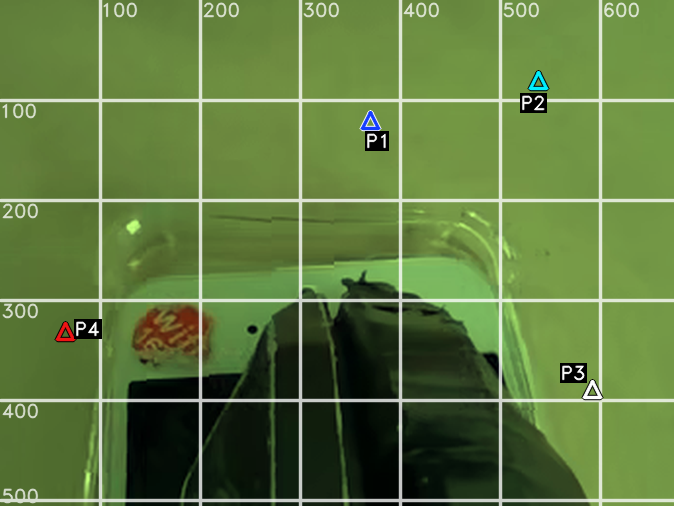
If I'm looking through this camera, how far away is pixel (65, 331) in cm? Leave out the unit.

10.6

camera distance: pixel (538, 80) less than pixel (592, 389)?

nope

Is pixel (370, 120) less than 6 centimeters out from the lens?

nope

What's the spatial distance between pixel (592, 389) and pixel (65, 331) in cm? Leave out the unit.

7.4

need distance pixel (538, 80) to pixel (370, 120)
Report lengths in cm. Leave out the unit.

3.0

